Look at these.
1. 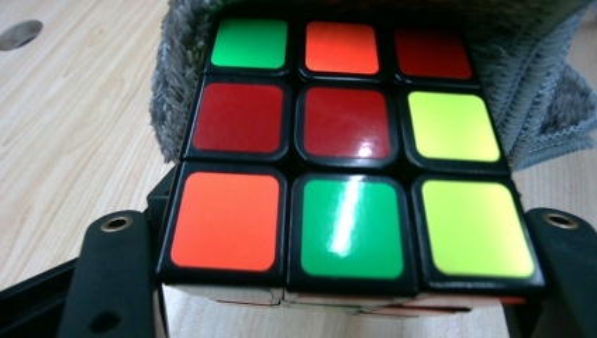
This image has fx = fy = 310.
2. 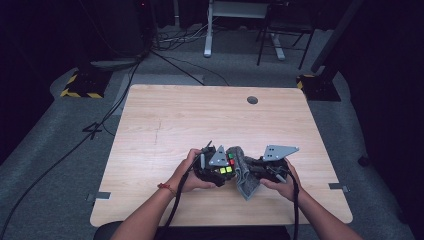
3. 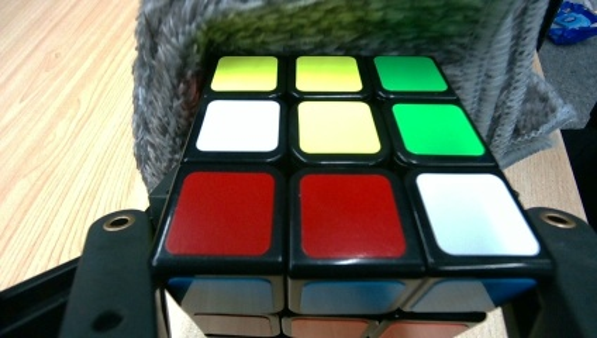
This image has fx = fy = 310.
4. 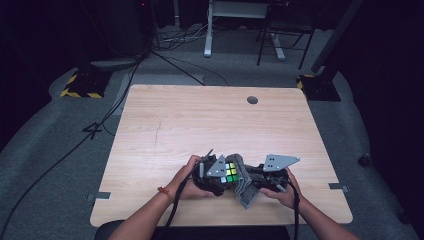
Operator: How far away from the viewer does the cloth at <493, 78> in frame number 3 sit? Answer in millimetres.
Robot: 105 millimetres
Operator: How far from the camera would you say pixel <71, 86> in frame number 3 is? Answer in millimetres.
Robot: 274 millimetres
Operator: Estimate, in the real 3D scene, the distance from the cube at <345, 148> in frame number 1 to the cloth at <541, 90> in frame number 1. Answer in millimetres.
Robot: 71 millimetres
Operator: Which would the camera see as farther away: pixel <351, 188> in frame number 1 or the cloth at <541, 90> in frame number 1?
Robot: The cloth at <541, 90> in frame number 1
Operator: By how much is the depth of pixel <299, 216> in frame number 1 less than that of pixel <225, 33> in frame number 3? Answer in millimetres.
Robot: 26 millimetres
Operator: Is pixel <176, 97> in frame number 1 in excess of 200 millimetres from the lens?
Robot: No
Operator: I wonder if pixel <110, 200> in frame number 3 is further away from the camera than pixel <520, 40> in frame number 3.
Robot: Yes
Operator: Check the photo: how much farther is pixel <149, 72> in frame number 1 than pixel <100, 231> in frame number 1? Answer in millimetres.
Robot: 189 millimetres
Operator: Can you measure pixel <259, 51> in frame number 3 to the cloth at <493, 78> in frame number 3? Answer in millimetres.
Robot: 80 millimetres
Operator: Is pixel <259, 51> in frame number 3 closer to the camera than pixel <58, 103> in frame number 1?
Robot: Yes
